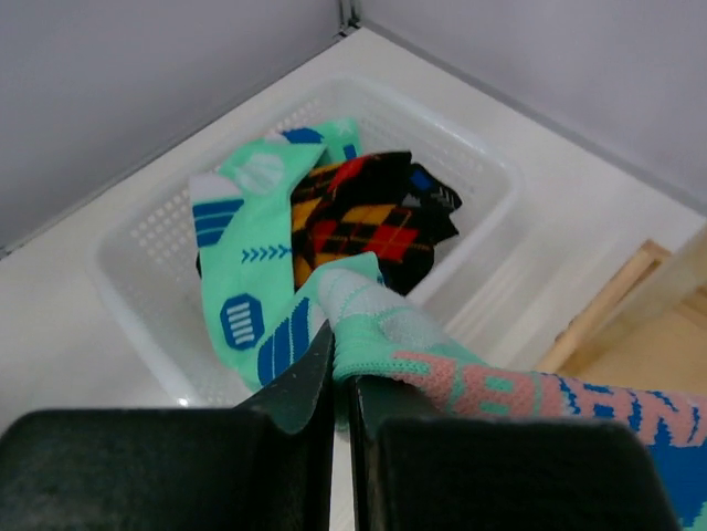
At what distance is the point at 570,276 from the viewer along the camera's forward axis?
450 mm

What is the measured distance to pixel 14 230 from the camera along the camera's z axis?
586 mm

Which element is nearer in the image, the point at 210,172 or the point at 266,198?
the point at 266,198

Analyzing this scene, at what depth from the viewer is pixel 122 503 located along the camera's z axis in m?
0.03

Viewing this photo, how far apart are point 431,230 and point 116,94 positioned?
1.540 feet

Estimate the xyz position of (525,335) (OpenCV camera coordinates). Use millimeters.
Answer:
(168, 65, 422)

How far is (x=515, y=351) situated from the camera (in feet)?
1.36

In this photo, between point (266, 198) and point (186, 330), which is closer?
point (266, 198)

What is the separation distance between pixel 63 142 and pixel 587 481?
68.9 cm

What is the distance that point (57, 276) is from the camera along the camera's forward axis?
502 mm

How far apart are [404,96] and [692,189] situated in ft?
1.17

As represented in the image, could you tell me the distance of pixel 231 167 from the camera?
41.7 cm

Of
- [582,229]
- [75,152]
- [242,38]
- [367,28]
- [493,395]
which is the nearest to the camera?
[493,395]

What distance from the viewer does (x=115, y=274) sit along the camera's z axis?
1.282ft

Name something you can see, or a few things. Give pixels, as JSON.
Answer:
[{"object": "teal sock", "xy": [444, 351]}]

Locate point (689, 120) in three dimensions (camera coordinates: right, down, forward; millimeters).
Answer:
(356, -158, 453)

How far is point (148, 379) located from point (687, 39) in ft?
2.03

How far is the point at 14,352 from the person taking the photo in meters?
0.46
